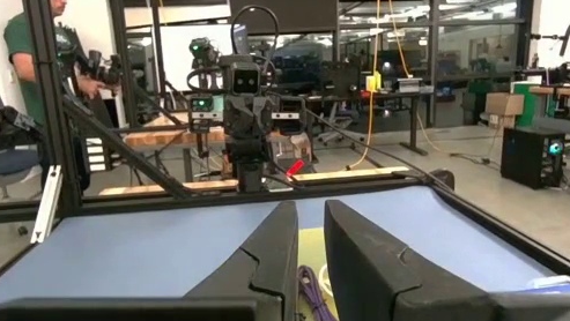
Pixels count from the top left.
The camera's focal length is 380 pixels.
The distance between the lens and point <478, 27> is 463 centimetres.
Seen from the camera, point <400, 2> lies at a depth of 435 centimetres.
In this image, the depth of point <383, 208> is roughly 67 centimetres.
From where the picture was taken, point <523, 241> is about 50 centimetres away.
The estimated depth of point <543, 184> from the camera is 289 centimetres.
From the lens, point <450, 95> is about 483 centimetres away.
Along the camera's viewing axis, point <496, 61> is 474 centimetres out.
